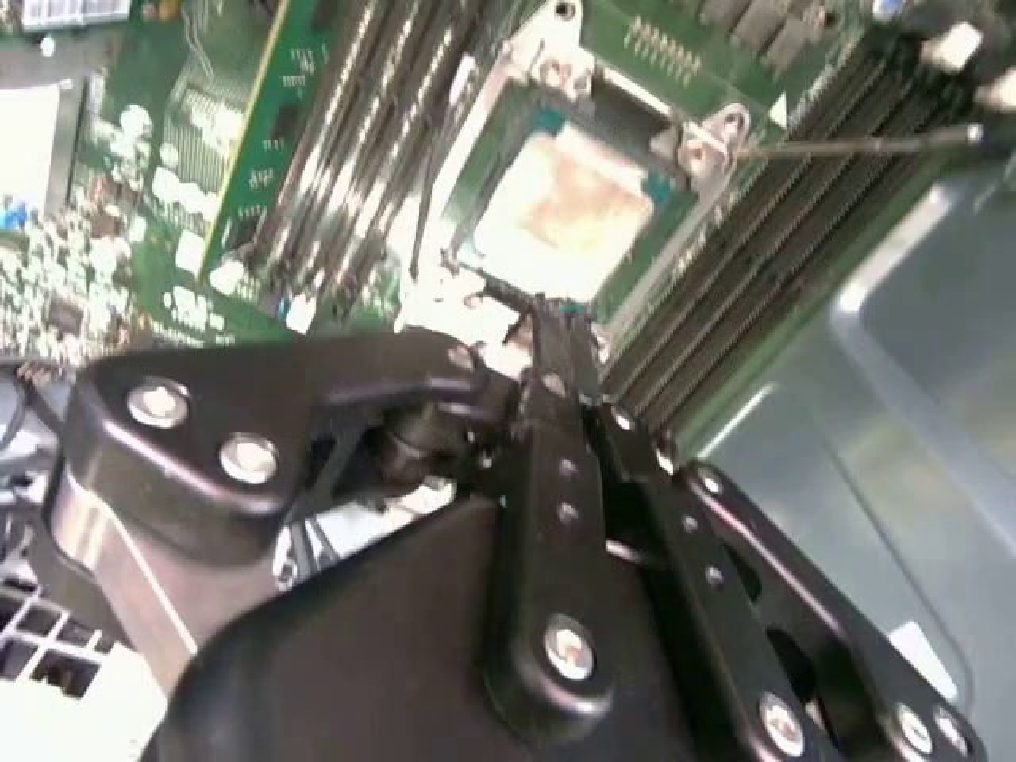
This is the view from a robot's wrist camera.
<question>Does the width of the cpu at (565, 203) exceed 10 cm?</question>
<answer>no</answer>
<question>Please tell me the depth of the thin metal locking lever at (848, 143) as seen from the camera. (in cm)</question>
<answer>17.7 cm.</answer>
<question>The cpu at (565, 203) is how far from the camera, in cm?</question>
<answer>18.2 cm or so.</answer>
